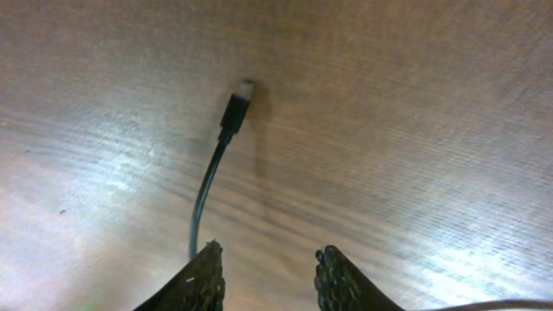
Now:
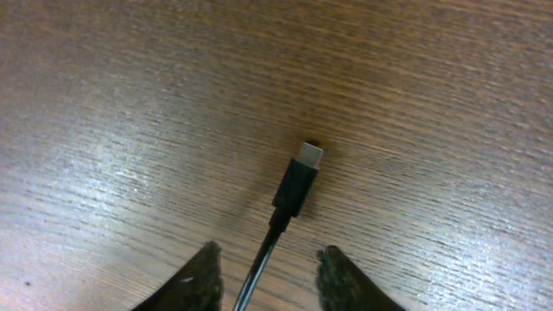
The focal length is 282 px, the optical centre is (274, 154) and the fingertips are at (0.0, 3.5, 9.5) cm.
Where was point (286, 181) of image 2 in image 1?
[228, 111]
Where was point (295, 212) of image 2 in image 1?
[234, 131]
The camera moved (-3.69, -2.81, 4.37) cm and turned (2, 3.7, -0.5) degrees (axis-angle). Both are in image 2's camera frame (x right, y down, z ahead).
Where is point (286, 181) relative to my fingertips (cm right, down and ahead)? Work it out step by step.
Match in image 1: (228, 111)
Lens distortion: small
Corrected for the turn = (228, 111) rotated by (-2, -3.7, 0.5) degrees = (210, 120)
Disparity in x = 210 - 286 = -76 px
Pixels from centre = 210 - 274 = -64 px
Depth = (focal length * move right - pixels from centre * move ahead) / disparity = (282 * (-3.69) - (-64) * 4.37) / (-76) = (-1040.58 - (-279.68)) / (-76) = -760.9 / (-76) = 10.0 cm
Right of the camera = (x - centre x) * depth / focal length = (286 - 274) * 10.0 / 282 = 0.4 cm
Down from the camera = (y - centre y) * depth / focal length = (181 - 154) * 10.0 / 282 = 1.0 cm
From the fingertips = (right, down, depth) - fingertips = (0.4, 1.0, 10.0) - (0.0, 3.5, 9.5) = (0.4, -2.5, 0.5) cm
Is that point where the fingertips would close? no
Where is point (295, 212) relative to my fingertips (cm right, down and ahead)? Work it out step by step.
Match in image 1: (234, 131)
Lens distortion: small
Corrected for the turn = (234, 131) rotated by (-2, -3.7, 0.5) degrees = (215, 140)
Disparity in x = 215 - 295 = -80 px
Pixels from centre = 215 - 274 = -59 px
Depth = (focal length * move right - pixels from centre * move ahead) / disparity = (282 * (-3.69) - (-59) * 4.37) / (-80) = (-1040.58 - (-257.83)) / (-80) = -782.75 / (-80) = 9.8 cm
Right of the camera = (x - centre x) * depth / focal length = (295 - 274) * 9.8 / 282 = 0.7 cm
Down from the camera = (y - centre y) * depth / focal length = (212 - 154) * 9.8 / 282 = 2.0 cm
From the fingertips = (right, down, depth) - fingertips = (0.7, 2.0, 9.8) - (0.0, 3.5, 9.5) = (0.7, -1.5, 0.3) cm
Is that point where the fingertips would close? maybe
